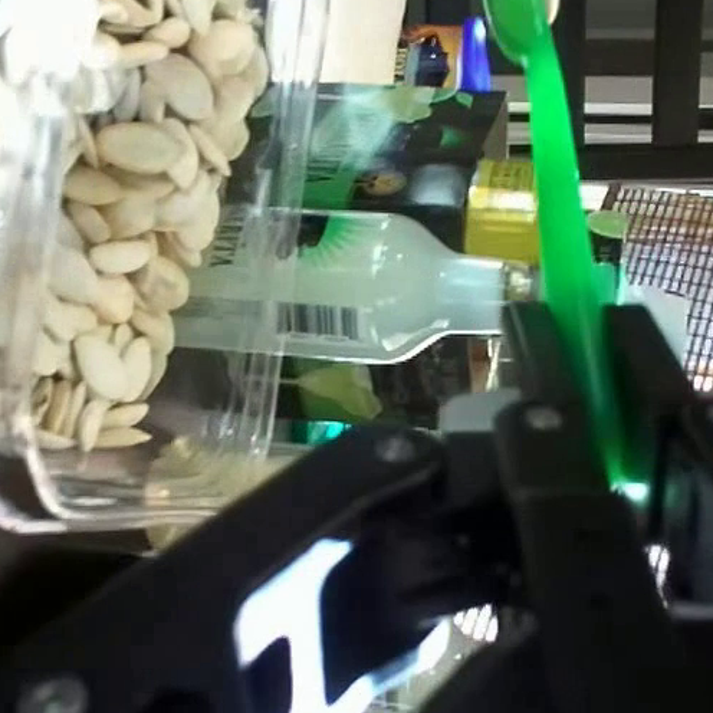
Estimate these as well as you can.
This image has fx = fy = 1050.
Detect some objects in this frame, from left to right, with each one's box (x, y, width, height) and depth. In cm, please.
pumpkin seed: [63, 165, 61, 42], 25.5 cm
pumpkin seed: [70, 335, 62, 66], 26.7 cm
pumpkin seed: [88, 239, 67, 36], 26.6 cm
pumpkin seed: [96, 122, 85, 52], 26.3 cm
pumpkin seed: [101, 196, 56, 43], 26.8 cm
pumpkin seed: [129, 308, 46, 46], 28.9 cm
pumpkin seed: [134, 254, 56, 59], 28.6 cm
clear plastic bottle: [174, 211, 358, 153], 32.2 cm
green black box: [227, 83, 280, 344], 41.2 cm

